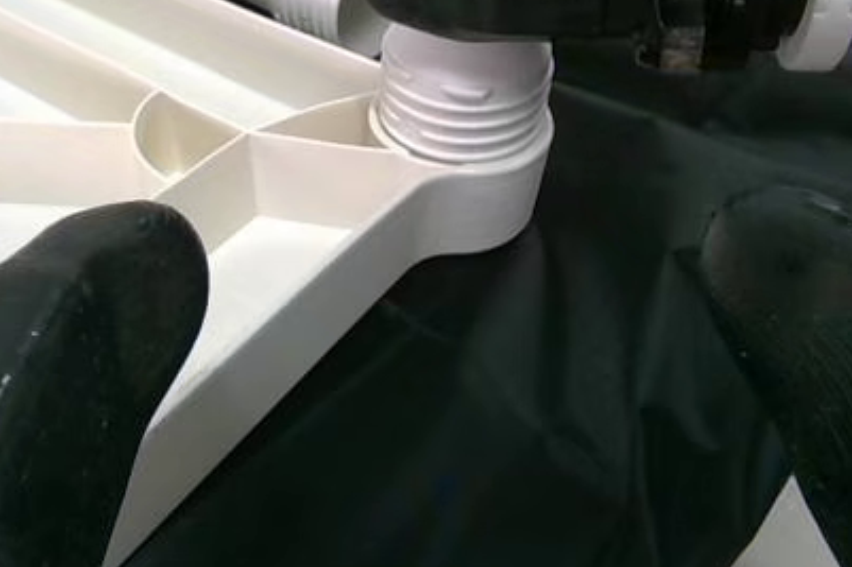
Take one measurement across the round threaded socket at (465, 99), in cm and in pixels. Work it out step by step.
Actual span: about 4.1 cm
Edge pixels: (377, 88), (544, 109)
Span in the image = sqrt((544 - 377)^2 + (109 - 88)^2) = 168 px
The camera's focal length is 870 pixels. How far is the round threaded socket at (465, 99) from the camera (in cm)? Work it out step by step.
Depth = focal length * actual span / span in the image = 870 * 4.1 / 168 = 21.2 cm
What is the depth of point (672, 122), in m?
0.286
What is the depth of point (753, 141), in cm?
28.1
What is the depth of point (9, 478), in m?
0.059
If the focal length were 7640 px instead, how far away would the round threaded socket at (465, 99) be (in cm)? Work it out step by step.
Depth = focal length * actual span / span in the image = 7640 * 4.1 / 168 = 186.5 cm
